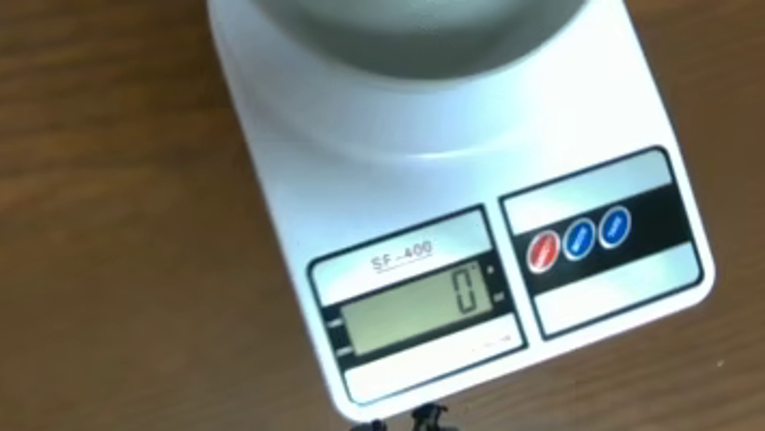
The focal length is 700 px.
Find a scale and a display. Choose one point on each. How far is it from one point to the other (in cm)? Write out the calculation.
Scale: at (481, 201), depth ≈ 25.5 cm
Display: at (438, 298), depth ≈ 25.2 cm
Gap in the image plane ≈ 3.8 cm
Depth gap = 25.5 − 25.2 = 0.3 cm
Distance = √(gap in the image plane² + depth gap²) = √(3.8² + 0.3²) = 3.8 cm
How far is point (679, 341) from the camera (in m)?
0.276
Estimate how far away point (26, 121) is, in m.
0.267
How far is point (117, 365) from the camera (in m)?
0.258
